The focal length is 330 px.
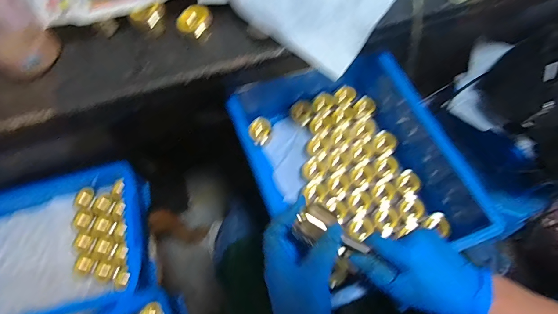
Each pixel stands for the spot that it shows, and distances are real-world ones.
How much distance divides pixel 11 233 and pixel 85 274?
0.622 ft

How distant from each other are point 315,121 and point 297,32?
0.183m

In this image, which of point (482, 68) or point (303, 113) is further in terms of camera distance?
point (482, 68)

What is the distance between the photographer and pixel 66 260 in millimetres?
642

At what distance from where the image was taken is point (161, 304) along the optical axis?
0.520 m

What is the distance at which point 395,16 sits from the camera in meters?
0.451

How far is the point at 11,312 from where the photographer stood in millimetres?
602

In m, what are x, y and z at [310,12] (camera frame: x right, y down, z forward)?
(0.041, -0.184, 0.413)

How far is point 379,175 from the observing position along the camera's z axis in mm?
531

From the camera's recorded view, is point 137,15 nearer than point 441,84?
Yes

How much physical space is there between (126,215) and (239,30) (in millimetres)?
375

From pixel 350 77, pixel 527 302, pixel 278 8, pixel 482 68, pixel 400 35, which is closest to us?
pixel 527 302

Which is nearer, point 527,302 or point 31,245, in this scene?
point 527,302

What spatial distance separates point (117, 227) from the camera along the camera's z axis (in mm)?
625

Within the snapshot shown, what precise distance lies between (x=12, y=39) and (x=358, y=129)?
505 millimetres

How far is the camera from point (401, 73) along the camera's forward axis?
1.601 feet

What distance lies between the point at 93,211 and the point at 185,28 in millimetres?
415

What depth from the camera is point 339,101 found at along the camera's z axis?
1.969 feet

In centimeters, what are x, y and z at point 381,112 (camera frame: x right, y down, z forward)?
(18.2, -7.9, 57.6)

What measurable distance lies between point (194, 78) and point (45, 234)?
1.593 ft

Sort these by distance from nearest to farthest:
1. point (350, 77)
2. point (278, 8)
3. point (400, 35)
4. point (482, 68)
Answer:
point (278, 8)
point (400, 35)
point (350, 77)
point (482, 68)

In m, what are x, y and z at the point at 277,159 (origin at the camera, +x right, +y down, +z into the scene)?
(-0.002, 0.003, 0.585)

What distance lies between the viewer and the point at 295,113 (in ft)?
1.927
